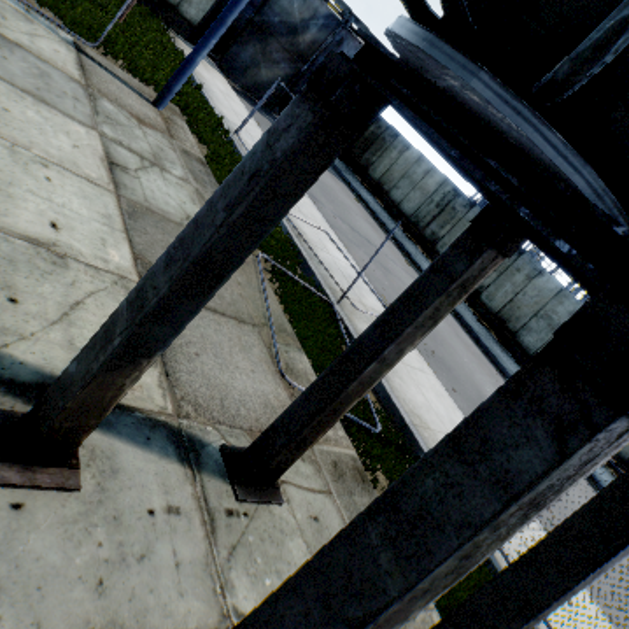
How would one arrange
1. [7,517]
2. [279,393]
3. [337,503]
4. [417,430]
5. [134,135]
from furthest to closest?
[134,135], [417,430], [279,393], [337,503], [7,517]

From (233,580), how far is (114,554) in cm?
104

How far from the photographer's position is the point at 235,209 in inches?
129

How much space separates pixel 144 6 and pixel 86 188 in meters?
18.8

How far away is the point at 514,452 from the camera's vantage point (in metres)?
1.84

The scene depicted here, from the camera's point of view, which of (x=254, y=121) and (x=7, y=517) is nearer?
(x=7, y=517)

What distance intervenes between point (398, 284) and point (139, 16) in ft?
41.3

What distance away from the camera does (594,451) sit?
5.89 ft

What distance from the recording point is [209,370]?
6.60m

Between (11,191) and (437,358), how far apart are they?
37.0 ft

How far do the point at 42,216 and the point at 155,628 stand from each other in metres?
4.49

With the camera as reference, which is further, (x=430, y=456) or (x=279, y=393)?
(x=279, y=393)

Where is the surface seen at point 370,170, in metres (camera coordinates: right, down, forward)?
(3.26, -8.37, 31.25)

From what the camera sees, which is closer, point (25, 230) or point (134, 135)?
point (25, 230)

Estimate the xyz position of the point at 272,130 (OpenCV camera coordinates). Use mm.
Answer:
(-248, -1117, 3265)

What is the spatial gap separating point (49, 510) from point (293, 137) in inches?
118

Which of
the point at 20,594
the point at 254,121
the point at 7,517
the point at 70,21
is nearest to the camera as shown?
the point at 20,594

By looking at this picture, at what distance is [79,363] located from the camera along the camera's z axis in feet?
12.9

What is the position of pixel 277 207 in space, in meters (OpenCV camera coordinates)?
(-0.22, -0.67, 3.37)

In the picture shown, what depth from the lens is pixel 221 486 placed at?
17.7ft

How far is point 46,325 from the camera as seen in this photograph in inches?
207

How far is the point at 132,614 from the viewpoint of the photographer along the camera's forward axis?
3.96 m

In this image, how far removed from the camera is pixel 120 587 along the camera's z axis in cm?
403
